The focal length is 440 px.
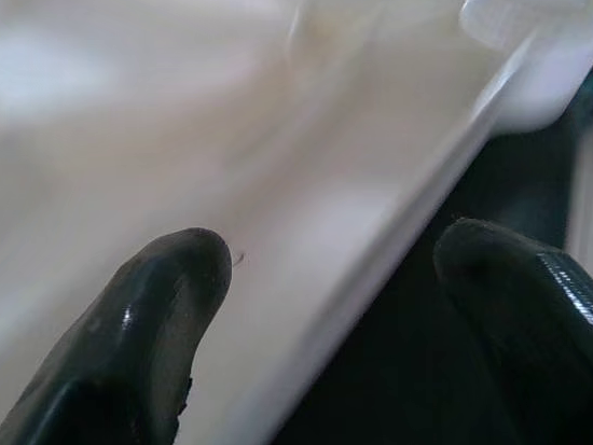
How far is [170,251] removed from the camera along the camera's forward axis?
3.07 inches

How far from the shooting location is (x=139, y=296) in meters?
0.066

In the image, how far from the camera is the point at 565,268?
0.221 ft

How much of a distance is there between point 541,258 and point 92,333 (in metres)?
0.069

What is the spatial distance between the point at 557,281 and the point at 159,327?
6.0cm

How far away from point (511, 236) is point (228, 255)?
0.057 meters

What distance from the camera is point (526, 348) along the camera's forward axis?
0.069 meters

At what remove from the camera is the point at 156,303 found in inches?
2.60

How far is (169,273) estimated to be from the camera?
7.3 cm

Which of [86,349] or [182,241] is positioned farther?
[182,241]

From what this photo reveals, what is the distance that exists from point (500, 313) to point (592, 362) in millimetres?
19

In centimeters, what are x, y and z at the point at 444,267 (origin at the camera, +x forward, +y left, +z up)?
(9.6, -3.3, -1.0)

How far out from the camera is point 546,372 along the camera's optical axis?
0.212ft

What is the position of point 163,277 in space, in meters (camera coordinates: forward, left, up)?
(0.071, 0.022, -0.009)

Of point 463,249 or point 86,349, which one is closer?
point 86,349

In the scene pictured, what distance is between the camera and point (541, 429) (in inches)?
2.59

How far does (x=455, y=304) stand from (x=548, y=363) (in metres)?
0.030

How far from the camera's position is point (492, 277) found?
0.079m

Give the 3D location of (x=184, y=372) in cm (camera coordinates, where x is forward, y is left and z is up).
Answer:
(7.4, 1.9, -2.6)
